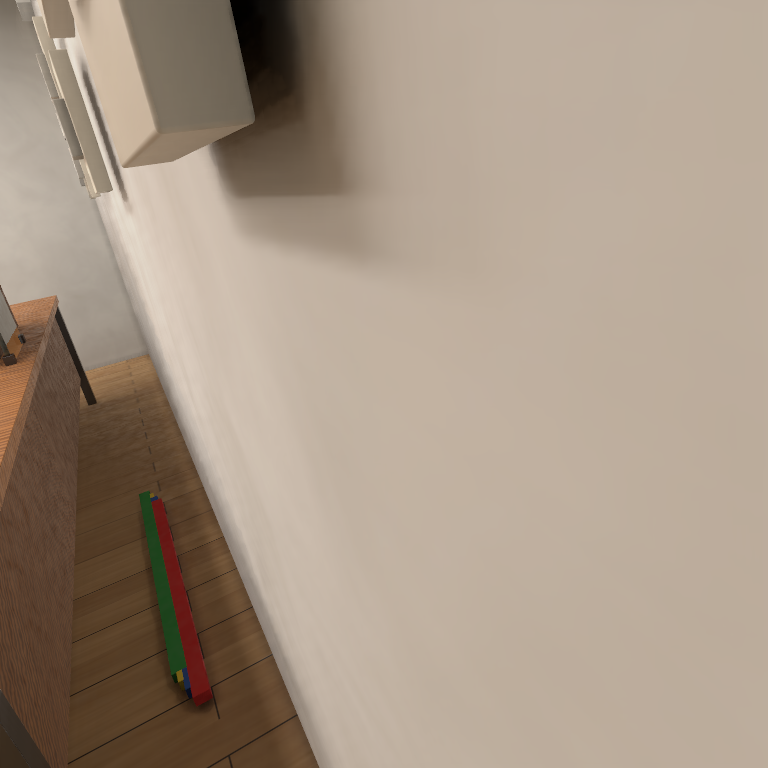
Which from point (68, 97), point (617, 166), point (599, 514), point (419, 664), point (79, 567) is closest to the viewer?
point (617, 166)

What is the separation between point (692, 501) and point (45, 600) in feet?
5.94

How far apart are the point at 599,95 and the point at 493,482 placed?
9.6 cm

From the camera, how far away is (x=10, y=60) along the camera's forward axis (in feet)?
13.03

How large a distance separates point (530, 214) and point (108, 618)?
2.31 m

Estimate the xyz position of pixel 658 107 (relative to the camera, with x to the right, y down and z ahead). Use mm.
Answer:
(38, -39, 73)

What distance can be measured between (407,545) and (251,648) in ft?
5.79

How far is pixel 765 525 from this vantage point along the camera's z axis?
0.257 ft

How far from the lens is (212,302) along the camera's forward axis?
0.49 meters

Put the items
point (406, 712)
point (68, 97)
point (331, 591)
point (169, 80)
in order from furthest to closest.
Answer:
point (68, 97) > point (331, 591) > point (406, 712) > point (169, 80)

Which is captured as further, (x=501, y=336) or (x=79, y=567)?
(x=79, y=567)

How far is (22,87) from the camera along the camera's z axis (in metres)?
4.05

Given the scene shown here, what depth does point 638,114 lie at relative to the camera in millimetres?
76

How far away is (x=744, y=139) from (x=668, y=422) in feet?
0.14

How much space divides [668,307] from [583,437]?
1.36 inches

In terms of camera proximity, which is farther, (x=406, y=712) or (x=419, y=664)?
(x=406, y=712)

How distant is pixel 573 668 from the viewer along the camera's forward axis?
13.7 cm

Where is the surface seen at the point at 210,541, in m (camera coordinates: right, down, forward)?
(-0.756, 0.686, 2.271)

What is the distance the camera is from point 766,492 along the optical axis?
77 millimetres

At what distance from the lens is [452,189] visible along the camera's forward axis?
0.391 ft

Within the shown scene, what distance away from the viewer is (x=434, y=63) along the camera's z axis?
11.1cm

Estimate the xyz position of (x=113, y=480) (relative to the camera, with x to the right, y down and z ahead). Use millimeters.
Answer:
(-1498, 535, 2886)

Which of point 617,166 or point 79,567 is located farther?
point 79,567
